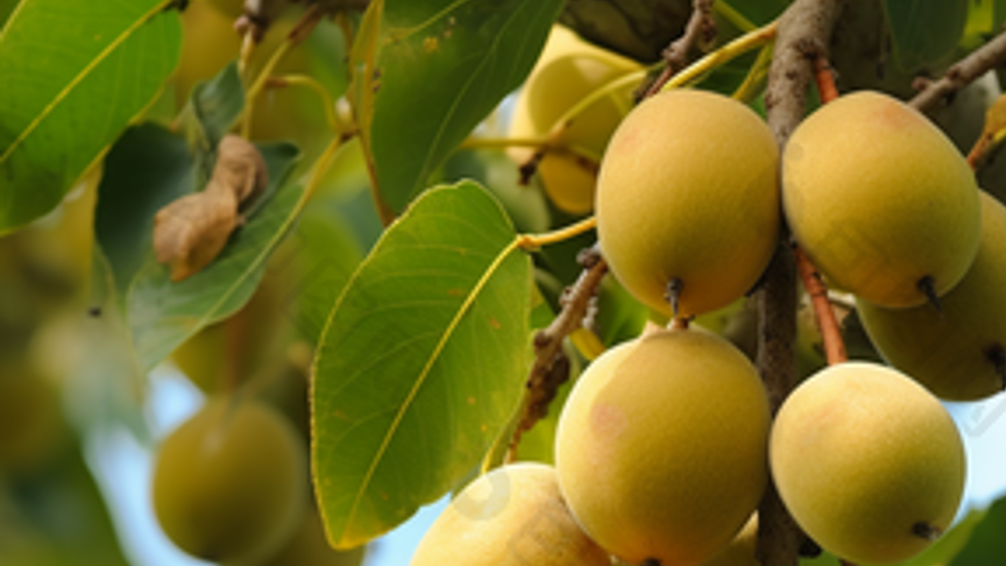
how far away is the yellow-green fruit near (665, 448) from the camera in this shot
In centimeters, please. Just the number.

44.6

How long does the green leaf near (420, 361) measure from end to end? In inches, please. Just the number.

2.8

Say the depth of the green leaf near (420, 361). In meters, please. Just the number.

0.514

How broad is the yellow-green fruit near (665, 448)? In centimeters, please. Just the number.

3.5

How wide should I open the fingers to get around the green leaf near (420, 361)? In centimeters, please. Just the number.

3.7

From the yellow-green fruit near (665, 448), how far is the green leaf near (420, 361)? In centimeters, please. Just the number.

8.2

